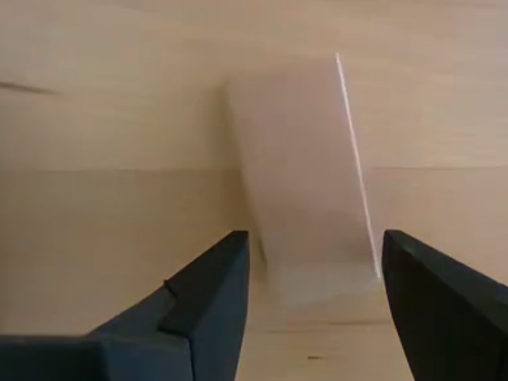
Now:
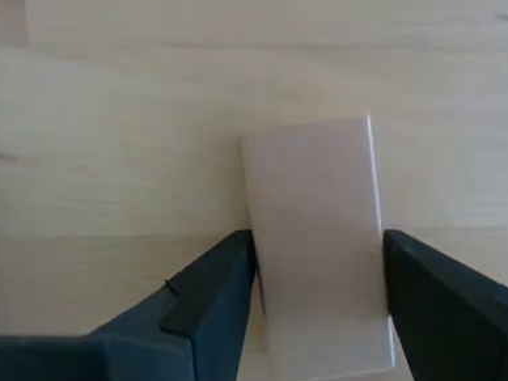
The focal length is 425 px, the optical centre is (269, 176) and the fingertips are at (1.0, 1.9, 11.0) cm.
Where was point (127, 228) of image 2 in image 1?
[140, 163]
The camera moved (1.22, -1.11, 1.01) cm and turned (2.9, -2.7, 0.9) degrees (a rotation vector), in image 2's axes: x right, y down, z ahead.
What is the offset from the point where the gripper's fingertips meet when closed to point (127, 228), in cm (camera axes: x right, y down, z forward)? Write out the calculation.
In image 1: (140, 163)
Lens distortion: small
Without the rotation = (140, 163) rotated by (-2.9, 2.7, -0.9) degrees = (162, 186)
Shift in y = 186 − 228 = -42 px
Pixels from centre = 186 − 176 = 10 px
Depth = (focal length × move down − pixels from centre × move ahead) / shift = (425 × (-1.11) − 10 × 1.01) / (-42) = (-471.75 − 10.1) / (-42) = -481.85 / (-42) = 11.5 cm
Right of the camera = (x − centre x) × depth / focal length = (127 − 269) × 11.5 / 425 = -3.8 cm
Down from the camera = (y − centre y) × depth / focal length = (228 − 176) × 11.5 / 425 = 1.4 cm
Offset = (right, down, depth) − fingertips = (-3.8, 1.4, 11.5) − (1.0, 1.9, 11.0) = (-4.8, -0.5, 0.5) cm
Is that point where the fingertips would close? maybe
